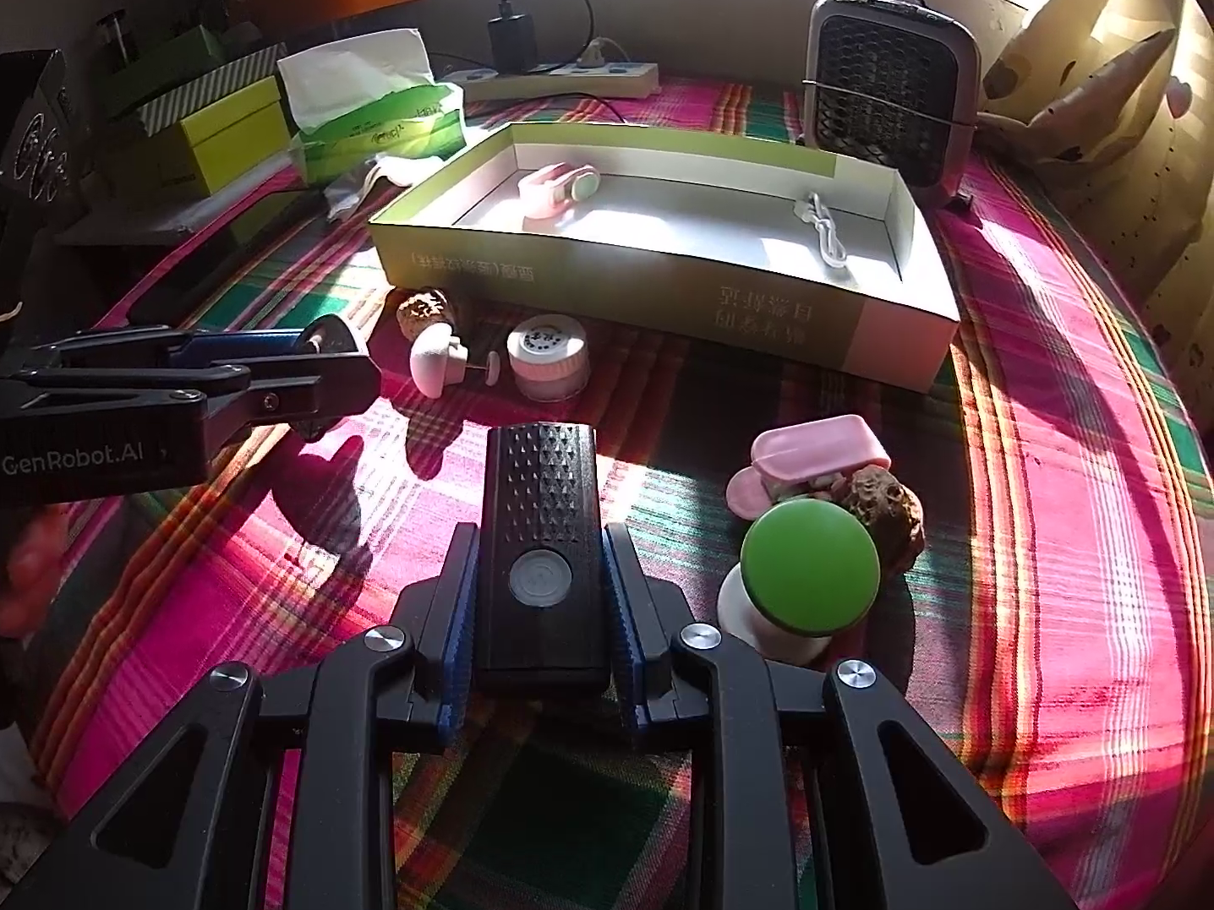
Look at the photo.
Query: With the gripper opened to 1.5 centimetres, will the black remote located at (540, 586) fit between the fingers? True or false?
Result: False
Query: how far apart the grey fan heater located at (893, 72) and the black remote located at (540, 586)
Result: 33.5 centimetres
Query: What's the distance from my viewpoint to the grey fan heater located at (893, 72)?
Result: 20.5 centimetres
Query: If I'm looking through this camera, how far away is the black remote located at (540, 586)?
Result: 10.3 centimetres
